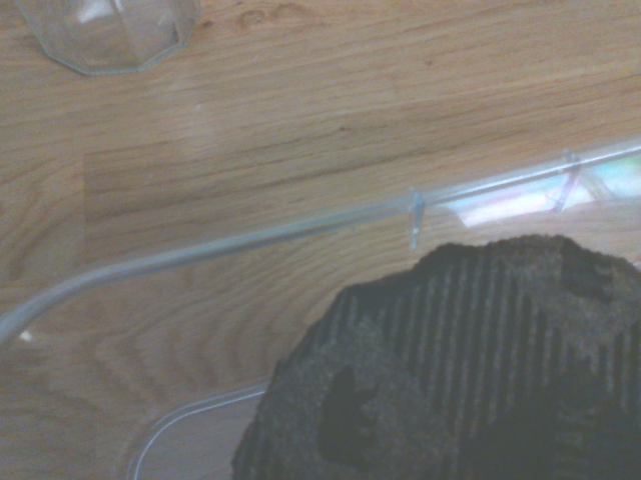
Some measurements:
- camera depth of the spot at (7,259): 20.4 centimeters
- camera range to the spot at (131,137): 22.6 centimeters
- depth to the spot at (518,70): 23.9 centimeters
